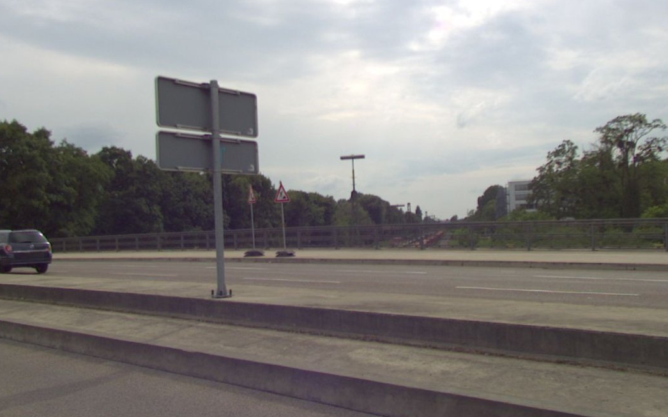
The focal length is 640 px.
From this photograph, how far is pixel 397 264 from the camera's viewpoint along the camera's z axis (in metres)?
21.5

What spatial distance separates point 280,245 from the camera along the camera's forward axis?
1218 inches

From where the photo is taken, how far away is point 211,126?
882cm

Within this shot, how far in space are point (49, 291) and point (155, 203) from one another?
63575 millimetres

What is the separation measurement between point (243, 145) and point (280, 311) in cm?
286

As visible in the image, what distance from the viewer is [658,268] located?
54.8ft

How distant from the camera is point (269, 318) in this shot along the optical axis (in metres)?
7.79

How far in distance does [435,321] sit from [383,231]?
20904 millimetres

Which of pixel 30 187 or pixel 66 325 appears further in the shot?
pixel 30 187

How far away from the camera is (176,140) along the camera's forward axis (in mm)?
8527

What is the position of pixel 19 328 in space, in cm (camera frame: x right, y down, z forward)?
(-458, 170, 900)

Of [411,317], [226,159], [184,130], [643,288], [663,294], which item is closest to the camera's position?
[411,317]

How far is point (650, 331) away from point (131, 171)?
240 ft

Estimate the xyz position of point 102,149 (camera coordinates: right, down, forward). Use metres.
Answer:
(-27.00, -6.67, 73.10)

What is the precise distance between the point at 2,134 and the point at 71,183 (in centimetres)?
851

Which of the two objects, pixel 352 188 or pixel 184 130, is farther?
pixel 352 188

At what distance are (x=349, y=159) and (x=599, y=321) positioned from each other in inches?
1424

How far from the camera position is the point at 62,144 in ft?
214

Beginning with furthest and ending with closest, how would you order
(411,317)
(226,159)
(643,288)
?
(643,288) > (226,159) > (411,317)

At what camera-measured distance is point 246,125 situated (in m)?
9.53

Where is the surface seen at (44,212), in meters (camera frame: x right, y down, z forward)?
(-26.30, 0.34, 56.46)

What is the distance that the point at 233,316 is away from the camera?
822 cm
